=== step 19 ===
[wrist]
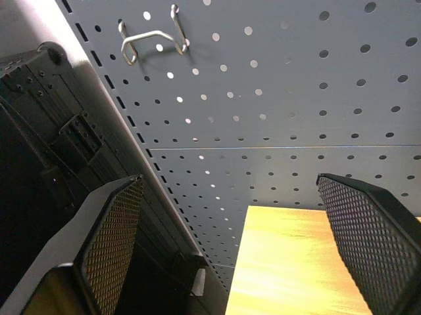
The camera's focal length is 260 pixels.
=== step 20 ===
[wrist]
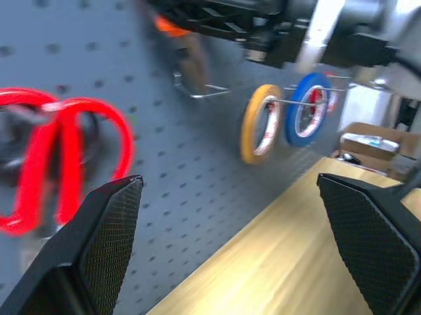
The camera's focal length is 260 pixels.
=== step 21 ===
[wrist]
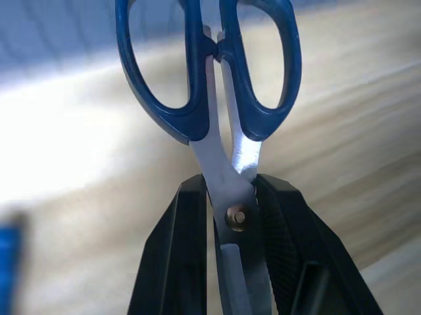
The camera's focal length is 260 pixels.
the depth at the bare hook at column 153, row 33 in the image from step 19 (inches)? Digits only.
8.9
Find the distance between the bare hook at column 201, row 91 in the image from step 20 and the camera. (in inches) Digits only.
9.7
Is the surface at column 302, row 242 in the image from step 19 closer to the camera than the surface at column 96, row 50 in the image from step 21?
No.
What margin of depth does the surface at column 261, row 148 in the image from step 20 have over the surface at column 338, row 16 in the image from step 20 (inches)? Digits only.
8.1
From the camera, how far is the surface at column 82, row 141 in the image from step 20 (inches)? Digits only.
6.9
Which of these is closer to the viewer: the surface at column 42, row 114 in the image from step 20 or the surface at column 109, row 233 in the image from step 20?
surface at column 109, row 233 in the image from step 20
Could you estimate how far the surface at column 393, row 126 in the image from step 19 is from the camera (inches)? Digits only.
9.1
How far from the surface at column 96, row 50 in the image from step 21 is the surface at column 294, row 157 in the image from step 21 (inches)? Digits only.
7.1
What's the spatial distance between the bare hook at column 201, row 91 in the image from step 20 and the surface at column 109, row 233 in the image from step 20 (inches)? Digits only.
7.7
